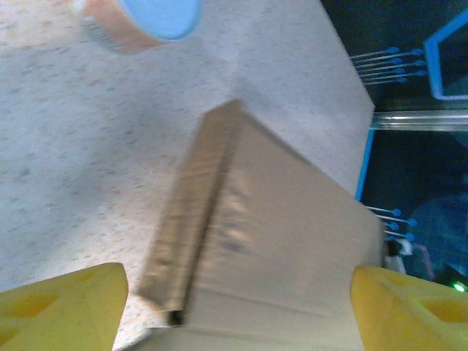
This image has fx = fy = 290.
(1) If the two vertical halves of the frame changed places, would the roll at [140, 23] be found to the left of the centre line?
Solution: no
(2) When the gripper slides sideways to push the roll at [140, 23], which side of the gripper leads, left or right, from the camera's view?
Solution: left
